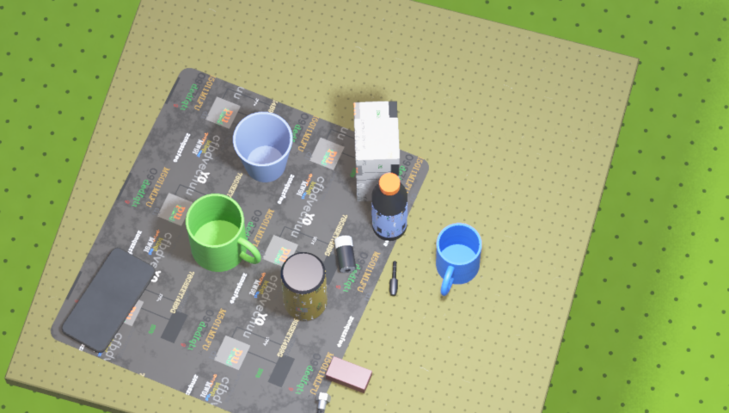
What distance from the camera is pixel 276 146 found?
3987 millimetres

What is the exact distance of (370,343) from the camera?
12.717ft

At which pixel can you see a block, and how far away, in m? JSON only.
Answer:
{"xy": [348, 374], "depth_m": 3.836}

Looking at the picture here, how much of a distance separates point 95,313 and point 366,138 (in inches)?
19.15

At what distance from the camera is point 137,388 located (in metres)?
3.852

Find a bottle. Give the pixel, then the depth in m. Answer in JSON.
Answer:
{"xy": [389, 208], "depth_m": 3.826}

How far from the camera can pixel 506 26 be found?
4075 millimetres

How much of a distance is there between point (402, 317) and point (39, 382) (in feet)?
1.801

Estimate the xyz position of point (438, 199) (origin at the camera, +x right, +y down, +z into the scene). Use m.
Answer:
(0.114, -0.011, 3.964)

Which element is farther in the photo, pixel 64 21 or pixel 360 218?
pixel 64 21

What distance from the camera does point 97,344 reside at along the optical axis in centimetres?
387.0

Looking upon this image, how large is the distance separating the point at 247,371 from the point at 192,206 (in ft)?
0.849

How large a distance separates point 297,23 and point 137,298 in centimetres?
51.8

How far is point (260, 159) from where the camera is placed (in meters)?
3.987

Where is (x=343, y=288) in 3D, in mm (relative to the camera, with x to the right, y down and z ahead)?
(-32, 124, 3910)

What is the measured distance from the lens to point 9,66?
486.2 centimetres

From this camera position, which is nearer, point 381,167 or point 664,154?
point 381,167

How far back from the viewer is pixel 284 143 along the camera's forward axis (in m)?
3.951
